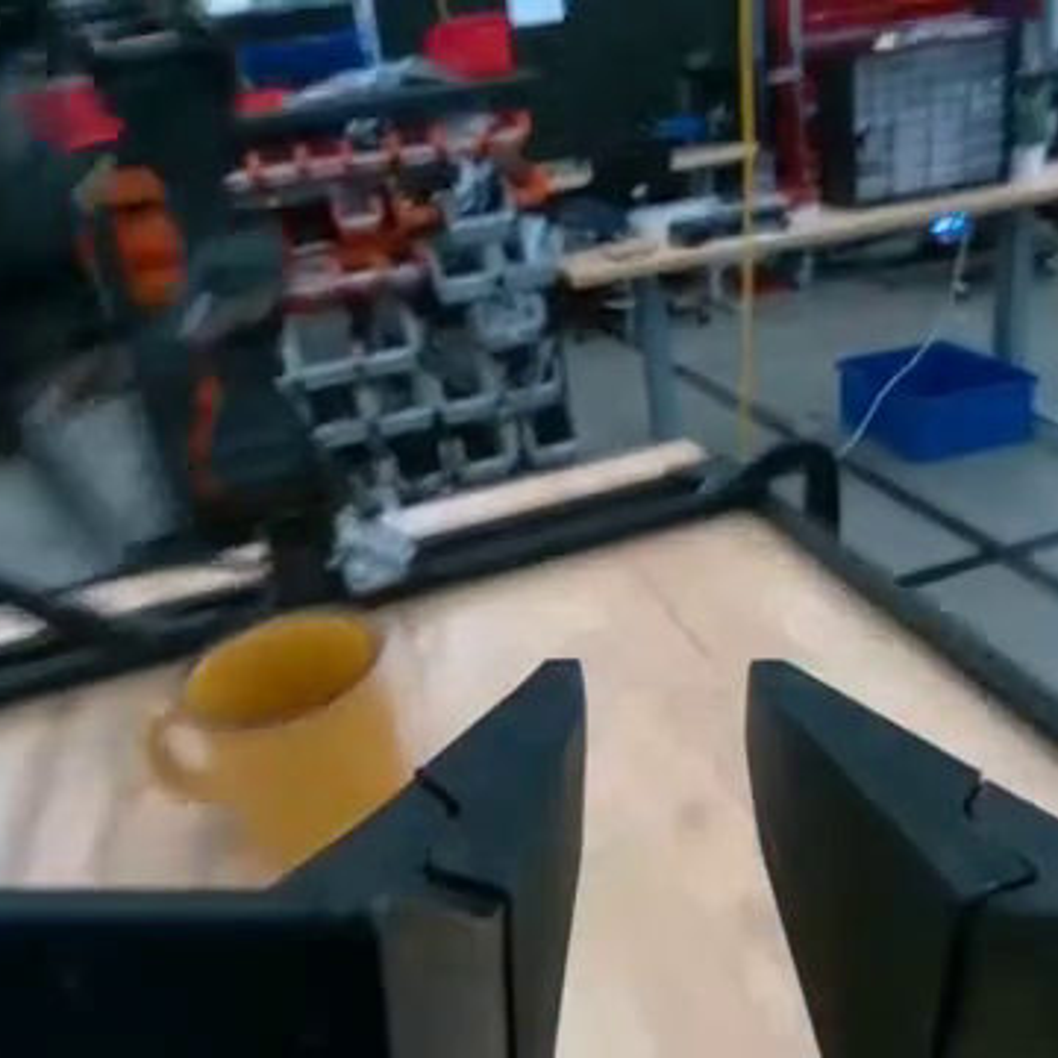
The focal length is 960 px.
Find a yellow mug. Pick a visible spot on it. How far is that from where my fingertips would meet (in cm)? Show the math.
Where the fingertips would meet: pixel (660, 702), depth ≈ 10.9 cm
Yellow mug: pixel (286, 736), depth ≈ 45.6 cm
Ahead = object depth - fingertip depth = 45.6 - 10.9 = 34.7 cm
Right of the fingertips ≈ -14.4 cm
Down from the fingertips ≈ 7.6 cm
Straight-line distance = √(ahead² + right² + down²) = √(34.7² + (-14.4)² + 7.6²) = 38.3 cm
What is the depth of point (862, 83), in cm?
226.8
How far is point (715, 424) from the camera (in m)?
3.087
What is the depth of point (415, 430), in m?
2.306
